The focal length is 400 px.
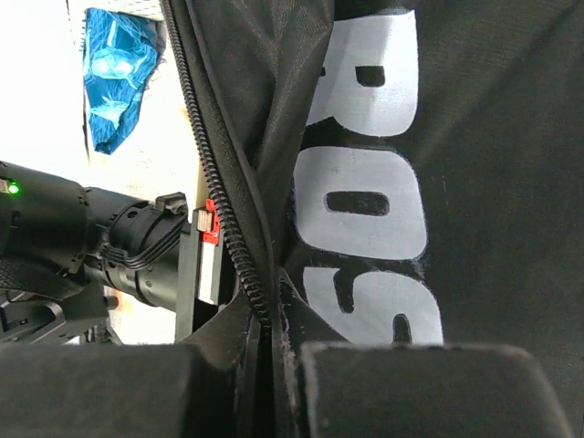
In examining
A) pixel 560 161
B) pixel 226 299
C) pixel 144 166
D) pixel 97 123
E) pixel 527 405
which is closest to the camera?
pixel 527 405

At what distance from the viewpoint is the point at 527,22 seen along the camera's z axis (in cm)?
19.9

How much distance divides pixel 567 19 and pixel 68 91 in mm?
688

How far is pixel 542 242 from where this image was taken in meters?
0.207

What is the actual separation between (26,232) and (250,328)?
131 mm

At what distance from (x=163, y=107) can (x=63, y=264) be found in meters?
0.300

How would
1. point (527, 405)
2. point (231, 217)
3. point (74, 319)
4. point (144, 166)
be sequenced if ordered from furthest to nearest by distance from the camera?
point (144, 166), point (74, 319), point (231, 217), point (527, 405)

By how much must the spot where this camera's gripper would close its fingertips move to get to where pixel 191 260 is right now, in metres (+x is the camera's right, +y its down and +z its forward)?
(-0.036, -0.002, 0.025)

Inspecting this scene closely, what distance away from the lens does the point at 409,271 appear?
0.234 m

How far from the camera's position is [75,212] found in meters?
0.189

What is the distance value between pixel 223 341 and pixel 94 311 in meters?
0.203

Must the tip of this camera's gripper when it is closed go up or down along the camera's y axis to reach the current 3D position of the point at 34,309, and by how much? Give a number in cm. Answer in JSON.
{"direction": "down", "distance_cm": 3.3}

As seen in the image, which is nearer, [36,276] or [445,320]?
[36,276]

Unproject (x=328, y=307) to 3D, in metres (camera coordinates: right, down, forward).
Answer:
(0.022, 0.053, 0.235)

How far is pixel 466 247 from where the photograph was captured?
8.80 inches

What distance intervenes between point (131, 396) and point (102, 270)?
207 mm

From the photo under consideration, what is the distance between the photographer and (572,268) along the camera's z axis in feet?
0.662

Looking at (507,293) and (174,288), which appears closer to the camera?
(174,288)

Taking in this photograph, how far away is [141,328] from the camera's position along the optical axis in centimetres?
51.6

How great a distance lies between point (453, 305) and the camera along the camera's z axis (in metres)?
0.228

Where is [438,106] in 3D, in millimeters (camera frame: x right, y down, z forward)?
(80, -62, 220)

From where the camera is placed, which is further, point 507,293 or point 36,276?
point 507,293

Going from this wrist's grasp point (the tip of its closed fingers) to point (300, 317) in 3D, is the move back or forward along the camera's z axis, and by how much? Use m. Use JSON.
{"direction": "back", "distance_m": 0.056}

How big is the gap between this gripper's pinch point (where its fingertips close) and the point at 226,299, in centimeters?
3.9

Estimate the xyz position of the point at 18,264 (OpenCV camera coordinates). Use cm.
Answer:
(-12.0, 2.0, 16.6)

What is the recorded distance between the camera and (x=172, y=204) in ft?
0.701

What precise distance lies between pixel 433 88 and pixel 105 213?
0.631 ft
